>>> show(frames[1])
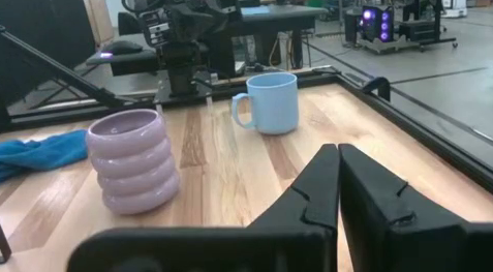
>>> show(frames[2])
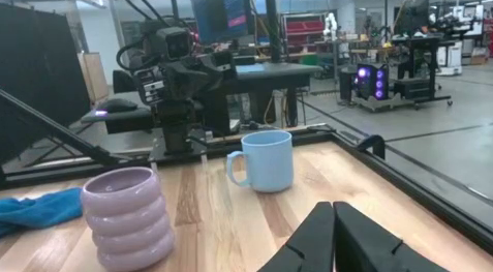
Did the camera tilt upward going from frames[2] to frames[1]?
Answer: no
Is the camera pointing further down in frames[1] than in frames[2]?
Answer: yes
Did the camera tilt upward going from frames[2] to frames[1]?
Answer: no
